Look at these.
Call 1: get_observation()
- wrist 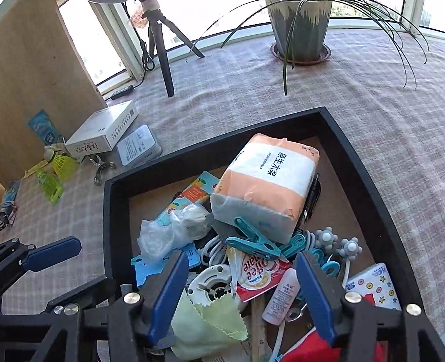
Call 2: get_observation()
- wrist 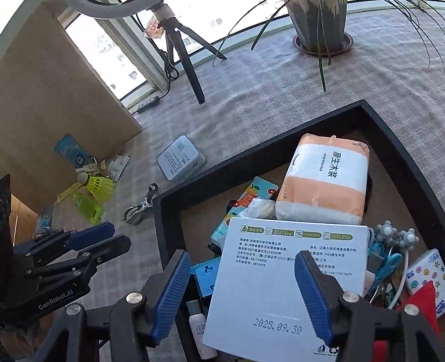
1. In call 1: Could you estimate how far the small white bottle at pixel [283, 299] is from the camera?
Roughly 169 mm.
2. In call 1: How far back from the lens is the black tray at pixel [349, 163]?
Somewhere near 219 mm.
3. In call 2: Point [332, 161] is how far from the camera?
About 204 mm from the camera.
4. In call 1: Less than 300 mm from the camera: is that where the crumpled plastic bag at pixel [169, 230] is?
yes
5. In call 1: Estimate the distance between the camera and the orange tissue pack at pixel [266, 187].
The camera is 194 mm from the orange tissue pack at pixel [266, 187].
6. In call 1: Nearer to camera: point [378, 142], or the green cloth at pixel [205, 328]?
The green cloth at pixel [205, 328] is closer to the camera.
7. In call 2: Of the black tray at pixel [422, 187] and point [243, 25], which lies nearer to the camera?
Pretty sure it's the black tray at pixel [422, 187].
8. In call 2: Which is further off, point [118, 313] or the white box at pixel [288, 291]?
The white box at pixel [288, 291] is deeper.
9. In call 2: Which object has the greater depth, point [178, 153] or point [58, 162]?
point [58, 162]
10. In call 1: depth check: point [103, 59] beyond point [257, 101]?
yes
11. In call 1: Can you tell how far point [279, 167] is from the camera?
Approximately 211 mm.
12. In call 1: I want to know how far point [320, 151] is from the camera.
It's 281 mm away.
